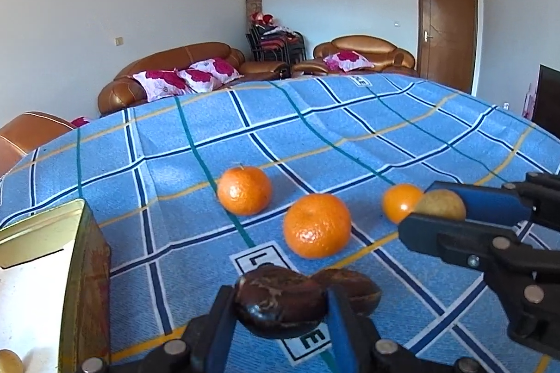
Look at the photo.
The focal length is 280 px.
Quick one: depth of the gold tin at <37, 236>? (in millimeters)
roughly 188 millimeters
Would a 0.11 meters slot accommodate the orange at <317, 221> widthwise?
yes
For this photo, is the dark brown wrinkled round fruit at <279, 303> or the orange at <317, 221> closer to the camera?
the dark brown wrinkled round fruit
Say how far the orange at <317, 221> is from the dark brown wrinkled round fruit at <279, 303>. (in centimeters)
roughly 8.9 centimeters
